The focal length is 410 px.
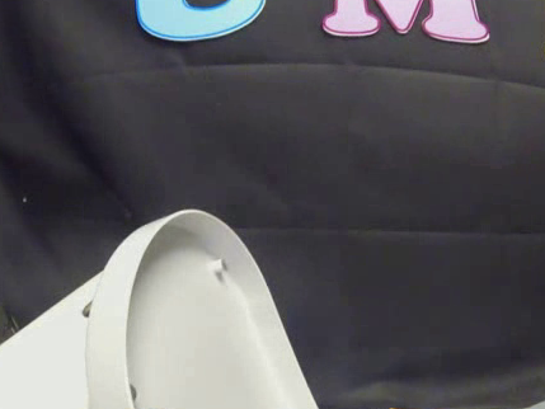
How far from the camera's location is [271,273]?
0.93 meters

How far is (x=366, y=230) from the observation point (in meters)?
0.87

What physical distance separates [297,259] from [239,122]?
14.51 inches

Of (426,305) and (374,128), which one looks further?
(426,305)

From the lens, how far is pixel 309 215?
2.879ft

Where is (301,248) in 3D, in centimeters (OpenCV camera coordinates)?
(6.5, 11.1, 90.3)

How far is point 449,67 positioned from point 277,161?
1.417 feet

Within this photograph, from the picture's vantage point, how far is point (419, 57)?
75.2 centimetres

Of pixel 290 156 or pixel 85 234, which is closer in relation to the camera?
pixel 290 156

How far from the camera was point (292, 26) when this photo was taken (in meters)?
0.77

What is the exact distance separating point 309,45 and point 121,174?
20.45 inches

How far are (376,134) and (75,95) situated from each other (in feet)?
2.23

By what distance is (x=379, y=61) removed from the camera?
0.77m

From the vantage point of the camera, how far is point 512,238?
82.7cm

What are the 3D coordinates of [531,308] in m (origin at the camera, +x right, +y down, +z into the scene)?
(0.673, 0.291, 0.871)

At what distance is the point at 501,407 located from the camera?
3.075ft

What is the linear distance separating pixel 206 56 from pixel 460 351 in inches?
40.68

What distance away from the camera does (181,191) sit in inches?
35.00

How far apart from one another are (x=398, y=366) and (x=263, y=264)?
1.632 feet

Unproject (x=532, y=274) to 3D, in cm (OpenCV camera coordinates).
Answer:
(64.1, 18.3, 84.4)

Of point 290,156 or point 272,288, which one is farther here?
point 272,288
